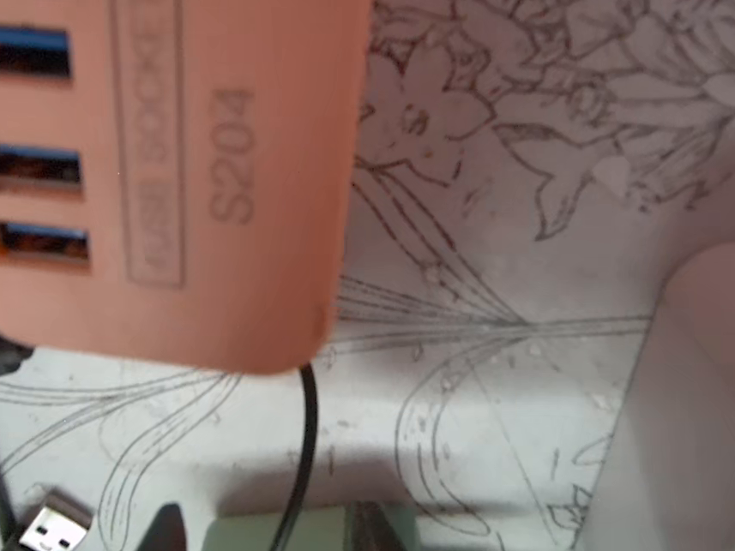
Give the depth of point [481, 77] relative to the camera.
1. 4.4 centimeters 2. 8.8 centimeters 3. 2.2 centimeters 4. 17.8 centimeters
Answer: 2. 8.8 centimeters
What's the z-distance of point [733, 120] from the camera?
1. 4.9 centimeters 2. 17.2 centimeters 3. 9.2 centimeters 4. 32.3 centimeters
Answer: 3. 9.2 centimeters
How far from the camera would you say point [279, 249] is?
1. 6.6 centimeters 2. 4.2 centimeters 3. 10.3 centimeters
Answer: 1. 6.6 centimeters
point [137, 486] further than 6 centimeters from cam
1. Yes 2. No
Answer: 1. Yes
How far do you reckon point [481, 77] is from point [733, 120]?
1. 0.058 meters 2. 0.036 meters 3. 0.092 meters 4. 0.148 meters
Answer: 2. 0.036 meters
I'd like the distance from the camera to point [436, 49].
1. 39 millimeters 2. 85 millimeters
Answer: 2. 85 millimeters
